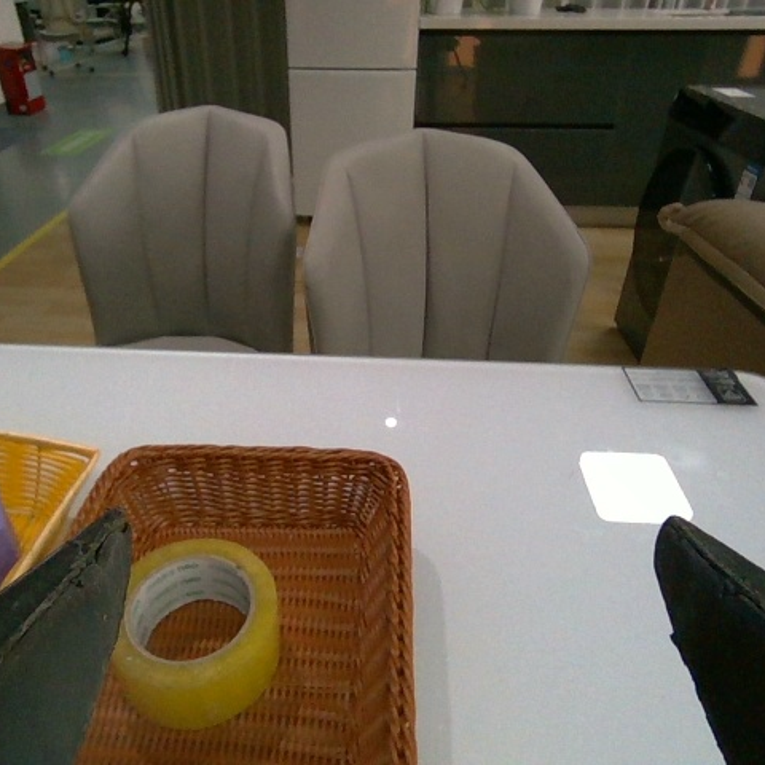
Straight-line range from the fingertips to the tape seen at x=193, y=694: 32.3 centimetres.
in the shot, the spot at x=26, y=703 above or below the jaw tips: Below.
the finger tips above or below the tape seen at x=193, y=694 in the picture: Above.
